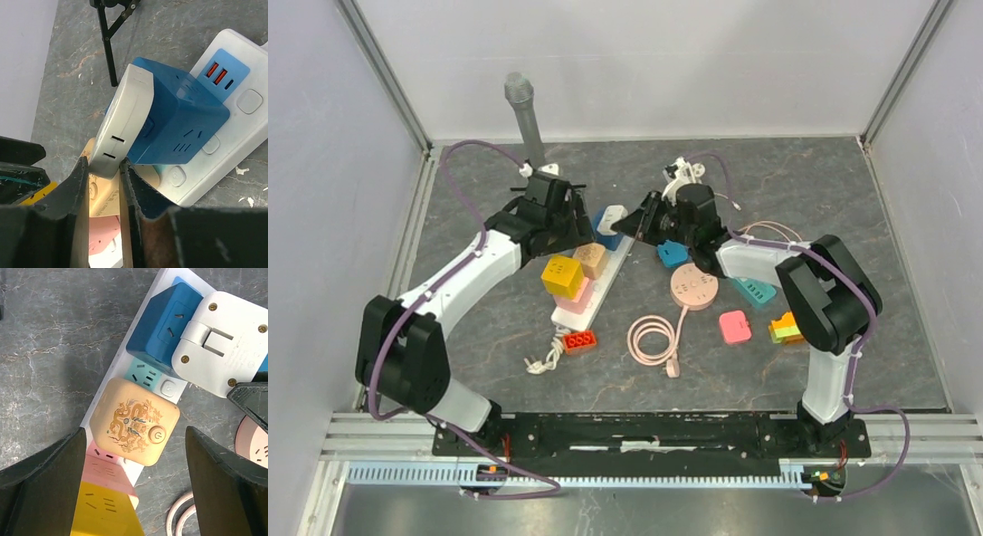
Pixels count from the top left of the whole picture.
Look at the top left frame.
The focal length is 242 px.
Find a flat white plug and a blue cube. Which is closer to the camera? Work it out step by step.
Flat white plug: at (124, 119), depth ≈ 12.1 cm
Blue cube: at (177, 119), depth ≈ 15.1 cm
Compare the depths: 12.1 < 15.1
Closer to the camera: flat white plug
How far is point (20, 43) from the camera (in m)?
0.59
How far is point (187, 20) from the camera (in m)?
0.25
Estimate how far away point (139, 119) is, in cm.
12.1
